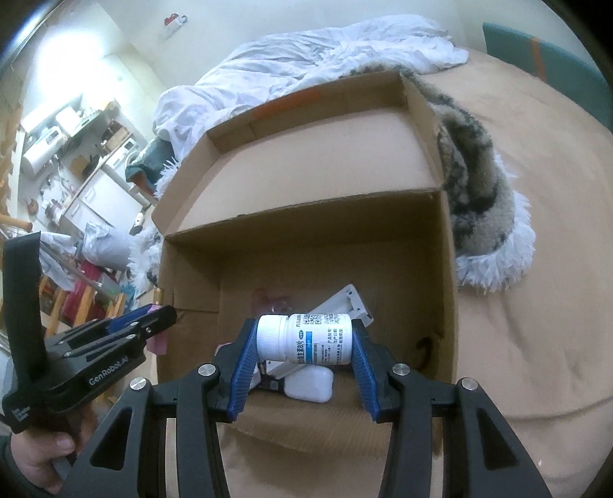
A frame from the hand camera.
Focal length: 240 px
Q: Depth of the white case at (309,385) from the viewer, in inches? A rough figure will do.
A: 8 inches.
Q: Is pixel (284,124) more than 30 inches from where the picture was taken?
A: No.
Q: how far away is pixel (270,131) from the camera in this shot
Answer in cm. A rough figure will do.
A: 30 centimeters.
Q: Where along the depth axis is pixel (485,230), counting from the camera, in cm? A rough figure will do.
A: 20 centimeters.
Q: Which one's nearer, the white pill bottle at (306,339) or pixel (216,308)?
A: The white pill bottle at (306,339).
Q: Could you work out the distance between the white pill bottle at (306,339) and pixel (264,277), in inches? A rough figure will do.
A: 8 inches.
